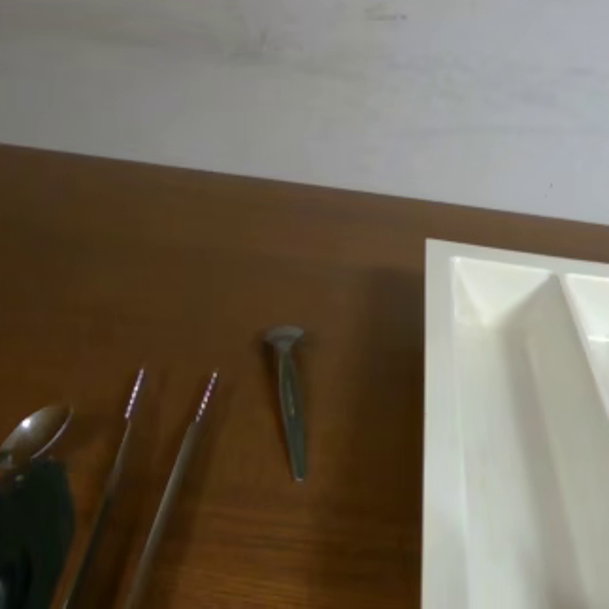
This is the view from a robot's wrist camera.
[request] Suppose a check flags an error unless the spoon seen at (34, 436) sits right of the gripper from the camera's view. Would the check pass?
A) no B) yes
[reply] A) no
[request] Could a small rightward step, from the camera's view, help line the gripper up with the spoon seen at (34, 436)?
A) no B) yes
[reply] A) no
